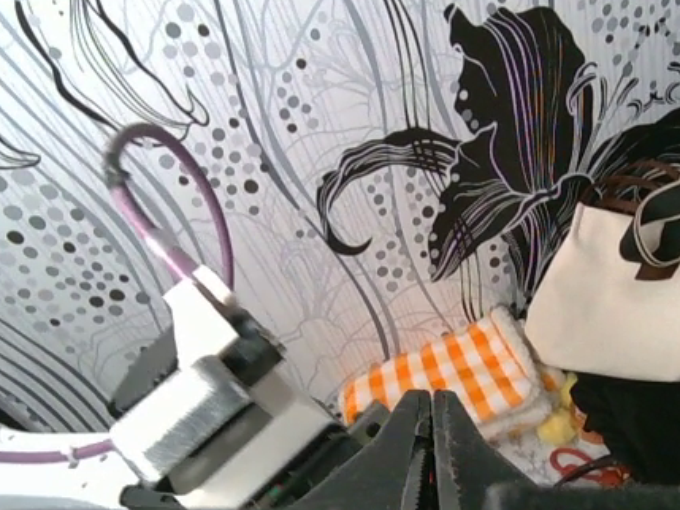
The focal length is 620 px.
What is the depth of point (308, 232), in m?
0.711
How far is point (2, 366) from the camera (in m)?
0.686
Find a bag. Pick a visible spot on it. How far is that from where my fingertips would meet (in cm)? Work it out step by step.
Where the fingertips would meet: at (428, 400), depth ≈ 14.9 cm
Bag: at (657, 295), depth ≈ 70.4 cm
Ahead = object depth - fingertip depth = 70.4 - 14.9 = 55.5 cm
Right of the fingertips ≈ 26.1 cm
Down from the fingertips ≈ -5.1 cm
Straight-line distance = sqrt(ahead^2 + right^2 + down^2) = sqrt(55.5^2 + 26.1^2 + (-5.1)^2) = 61.5 cm
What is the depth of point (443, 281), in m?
0.817
